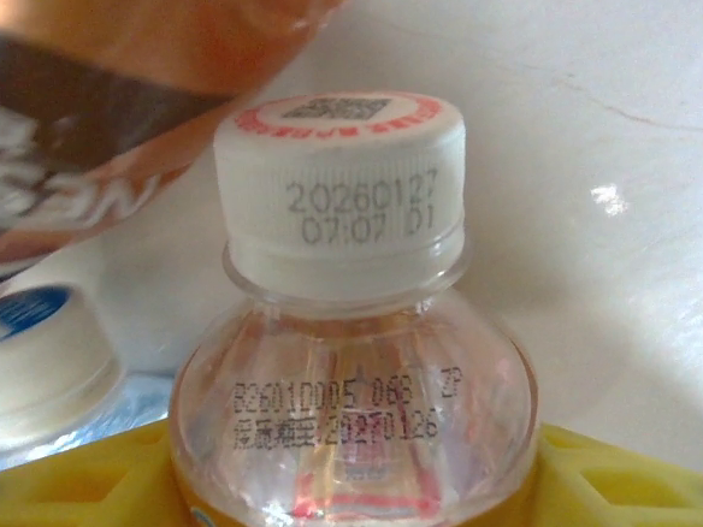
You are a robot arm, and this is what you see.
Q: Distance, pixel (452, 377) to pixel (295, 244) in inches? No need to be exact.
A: approximately 1 inch
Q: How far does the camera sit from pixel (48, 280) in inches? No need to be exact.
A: approximately 5 inches
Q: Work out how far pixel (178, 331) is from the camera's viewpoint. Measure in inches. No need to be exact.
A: approximately 5 inches
